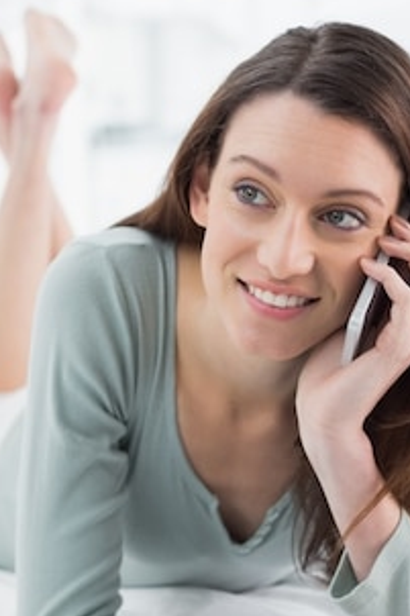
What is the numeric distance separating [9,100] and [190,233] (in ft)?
4.70

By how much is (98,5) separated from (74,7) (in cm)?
32

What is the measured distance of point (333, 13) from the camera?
7710 mm

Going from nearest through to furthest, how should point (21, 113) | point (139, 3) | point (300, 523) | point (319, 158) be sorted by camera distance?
point (319, 158) < point (300, 523) < point (21, 113) < point (139, 3)

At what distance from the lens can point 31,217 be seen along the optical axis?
120 inches

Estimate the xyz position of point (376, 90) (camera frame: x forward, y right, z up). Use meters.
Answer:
(1.56, 0.17, 0.22)

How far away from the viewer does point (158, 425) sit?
5.62 ft

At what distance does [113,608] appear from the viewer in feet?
5.23

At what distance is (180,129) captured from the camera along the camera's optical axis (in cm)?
784

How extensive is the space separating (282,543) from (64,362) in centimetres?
41

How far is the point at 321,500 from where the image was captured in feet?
5.84

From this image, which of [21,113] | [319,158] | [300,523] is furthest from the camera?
[21,113]

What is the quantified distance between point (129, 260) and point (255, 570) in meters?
0.46

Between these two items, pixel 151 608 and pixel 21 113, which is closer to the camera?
pixel 151 608

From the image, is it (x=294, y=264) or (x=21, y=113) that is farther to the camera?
(x=21, y=113)

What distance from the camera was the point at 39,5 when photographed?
23.4 ft

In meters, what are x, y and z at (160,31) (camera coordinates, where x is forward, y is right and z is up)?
(7.88, -0.22, 1.37)

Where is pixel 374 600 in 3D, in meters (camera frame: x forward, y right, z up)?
(1.61, 0.17, -0.30)

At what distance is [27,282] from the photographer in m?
3.02

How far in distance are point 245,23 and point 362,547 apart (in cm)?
592

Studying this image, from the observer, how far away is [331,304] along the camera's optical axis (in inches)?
63.2

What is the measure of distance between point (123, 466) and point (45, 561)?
0.14 meters
